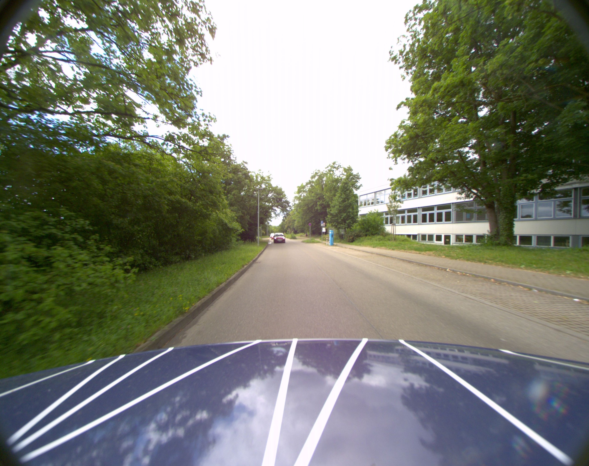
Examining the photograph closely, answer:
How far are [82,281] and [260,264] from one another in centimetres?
845

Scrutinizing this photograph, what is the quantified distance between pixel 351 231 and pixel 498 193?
14382mm

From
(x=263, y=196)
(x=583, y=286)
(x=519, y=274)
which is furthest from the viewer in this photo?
(x=263, y=196)

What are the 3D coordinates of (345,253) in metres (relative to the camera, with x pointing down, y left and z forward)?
(1.36, -3.69, 15.36)

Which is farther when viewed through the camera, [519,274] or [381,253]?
[381,253]

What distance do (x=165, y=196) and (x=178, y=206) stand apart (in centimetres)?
72

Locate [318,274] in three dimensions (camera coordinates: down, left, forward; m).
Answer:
(1.57, -0.92, 8.32)

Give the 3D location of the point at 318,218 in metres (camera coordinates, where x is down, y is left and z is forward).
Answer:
(-4.52, -6.14, 55.70)

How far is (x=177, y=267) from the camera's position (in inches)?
324

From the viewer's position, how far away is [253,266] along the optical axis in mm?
10785

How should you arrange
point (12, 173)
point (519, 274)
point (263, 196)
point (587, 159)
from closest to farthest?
point (12, 173) → point (519, 274) → point (587, 159) → point (263, 196)

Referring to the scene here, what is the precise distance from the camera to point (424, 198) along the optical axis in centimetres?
2940

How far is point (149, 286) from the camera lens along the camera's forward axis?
5.51 meters

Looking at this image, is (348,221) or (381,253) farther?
(348,221)

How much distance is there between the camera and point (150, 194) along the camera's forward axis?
6.78 m

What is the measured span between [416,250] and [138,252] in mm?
15167

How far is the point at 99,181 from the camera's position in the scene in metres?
5.30

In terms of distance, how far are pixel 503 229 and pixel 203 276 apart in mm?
17768

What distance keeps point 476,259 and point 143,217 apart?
537 inches

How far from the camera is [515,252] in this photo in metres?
11.5

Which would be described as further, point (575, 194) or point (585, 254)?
point (575, 194)

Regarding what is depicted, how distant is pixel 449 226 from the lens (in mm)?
26175

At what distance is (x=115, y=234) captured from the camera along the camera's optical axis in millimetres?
6494
